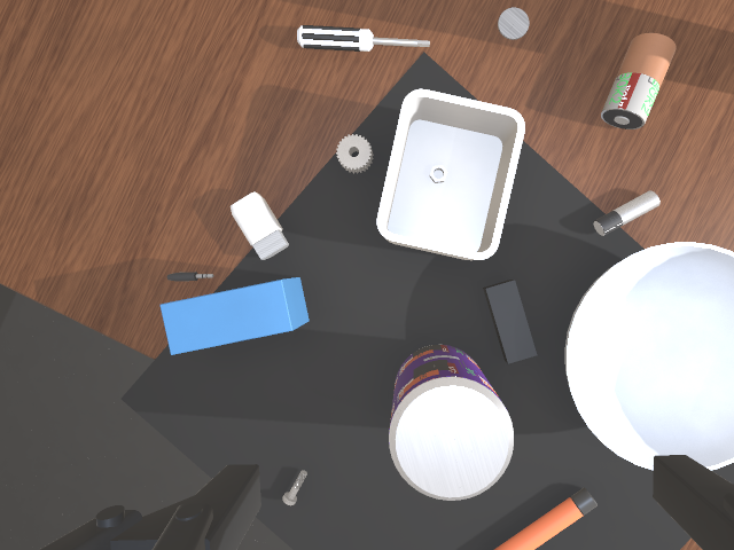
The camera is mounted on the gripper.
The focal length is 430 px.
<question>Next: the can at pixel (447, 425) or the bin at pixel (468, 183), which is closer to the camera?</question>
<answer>The can.</answer>
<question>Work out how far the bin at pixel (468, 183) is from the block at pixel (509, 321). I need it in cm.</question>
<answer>11.6 centimeters.</answer>
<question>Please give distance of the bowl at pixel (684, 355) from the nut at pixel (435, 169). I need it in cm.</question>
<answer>25.4 centimeters.</answer>
